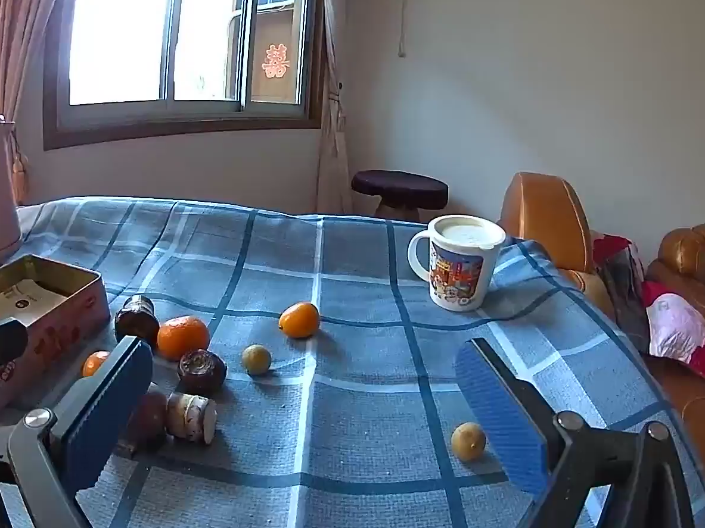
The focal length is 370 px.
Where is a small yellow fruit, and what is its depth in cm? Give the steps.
Position in the image: (300, 319)
Opposite edges: (279, 320), (319, 320)
Apparent size = 319 − 279 = 40 px
Real size ≈ 3.9 cm
Depth = focal length × real size ÷ apparent size = 370 × 3.9 ÷ 40 = 36.1 cm
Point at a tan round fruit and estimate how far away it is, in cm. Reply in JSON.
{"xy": [469, 440], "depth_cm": 20.8}
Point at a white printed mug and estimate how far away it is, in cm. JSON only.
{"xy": [463, 244], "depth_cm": 38.0}
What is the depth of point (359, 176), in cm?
223.1
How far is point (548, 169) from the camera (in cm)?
198.2
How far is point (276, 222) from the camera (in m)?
0.54
